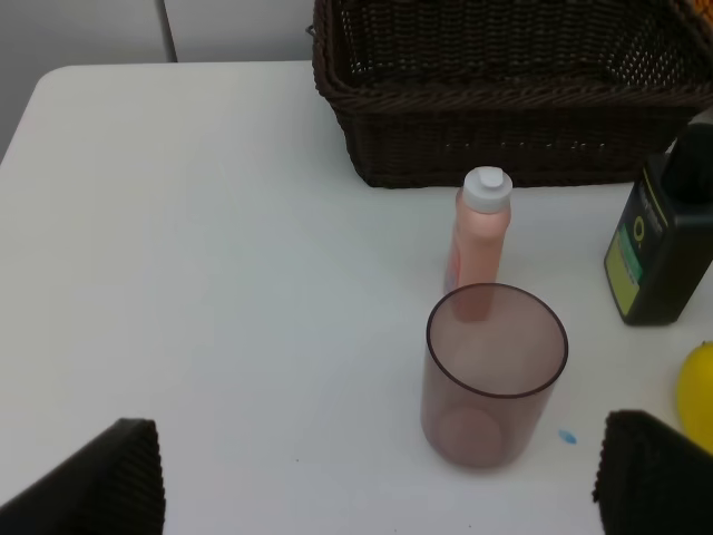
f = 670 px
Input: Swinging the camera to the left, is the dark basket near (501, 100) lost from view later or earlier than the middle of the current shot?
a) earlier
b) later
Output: a)
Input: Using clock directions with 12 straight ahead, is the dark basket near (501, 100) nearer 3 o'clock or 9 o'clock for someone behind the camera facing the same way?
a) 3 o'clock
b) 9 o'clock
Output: a)
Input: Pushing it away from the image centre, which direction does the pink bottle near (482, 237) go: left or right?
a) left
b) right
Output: b)
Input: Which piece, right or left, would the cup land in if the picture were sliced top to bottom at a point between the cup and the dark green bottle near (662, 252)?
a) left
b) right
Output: a)
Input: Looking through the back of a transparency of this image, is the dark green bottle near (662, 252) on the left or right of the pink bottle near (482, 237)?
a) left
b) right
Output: a)
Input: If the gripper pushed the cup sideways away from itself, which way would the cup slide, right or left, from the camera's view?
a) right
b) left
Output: a)
